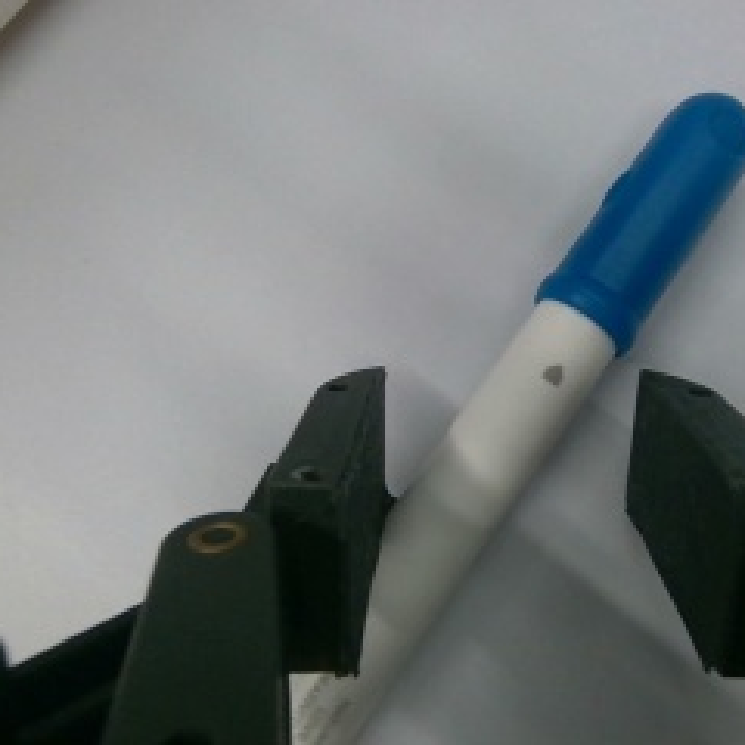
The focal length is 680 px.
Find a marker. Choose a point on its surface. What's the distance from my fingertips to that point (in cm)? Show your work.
Where the fingertips would meet: at (496, 411), depth ≈ 11.2 cm
Marker: at (600, 290), depth ≈ 10.8 cm
Ahead = object depth - fingertip depth = 10.8 - 11.2 = -0.4 cm
Right of the fingertips ≈ 1.6 cm
Down from the fingertips ≈ -2.0 cm
Distance = sqrt(ahead^2 + right^2 + down^2) = sqrt((-0.4)^2 + 1.6^2 + (-2.0)^2) = 2.6 cm
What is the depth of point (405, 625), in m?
0.100
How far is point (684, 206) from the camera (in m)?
0.111
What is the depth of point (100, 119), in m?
0.135
